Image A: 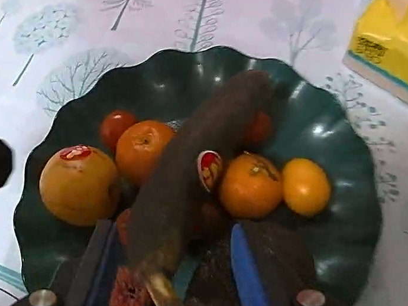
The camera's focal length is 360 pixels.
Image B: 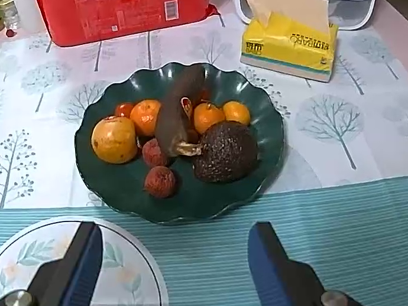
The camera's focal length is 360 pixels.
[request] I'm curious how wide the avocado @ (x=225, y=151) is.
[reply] 7.1 centimetres
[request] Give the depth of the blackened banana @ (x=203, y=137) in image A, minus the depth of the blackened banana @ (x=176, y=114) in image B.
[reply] -17.9 centimetres
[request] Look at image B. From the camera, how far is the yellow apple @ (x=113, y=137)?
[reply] 38.1 centimetres
